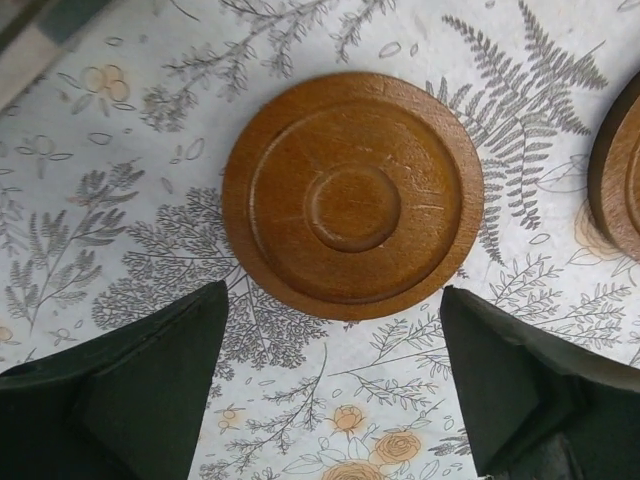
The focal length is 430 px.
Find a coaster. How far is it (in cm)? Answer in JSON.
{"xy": [354, 177], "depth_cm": 17.8}
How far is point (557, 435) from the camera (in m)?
0.07
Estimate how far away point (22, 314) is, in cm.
21.2
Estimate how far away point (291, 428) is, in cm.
24.9
